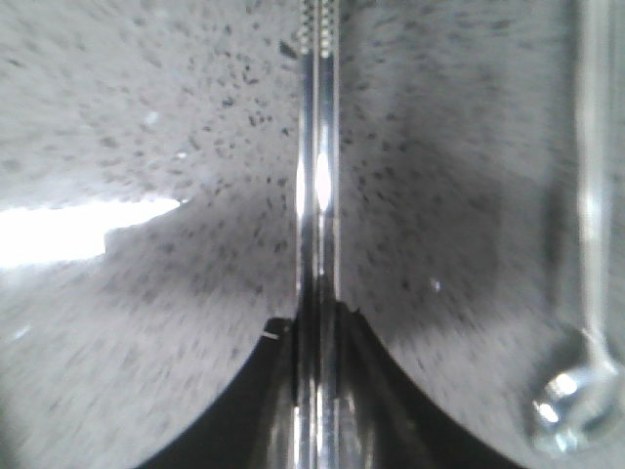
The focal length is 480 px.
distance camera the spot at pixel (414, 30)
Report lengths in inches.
About 4.9 in from the camera.
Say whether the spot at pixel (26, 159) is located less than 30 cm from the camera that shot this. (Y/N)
Y
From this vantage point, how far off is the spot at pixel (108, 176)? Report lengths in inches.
Maybe 5.0 in.
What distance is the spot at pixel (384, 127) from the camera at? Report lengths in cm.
Roughly 13.0 cm from the viewpoint.
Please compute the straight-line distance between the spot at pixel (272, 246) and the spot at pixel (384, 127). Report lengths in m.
They're about 0.045 m apart.
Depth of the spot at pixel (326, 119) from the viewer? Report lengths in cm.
The spot at pixel (326, 119) sits about 12.8 cm away.
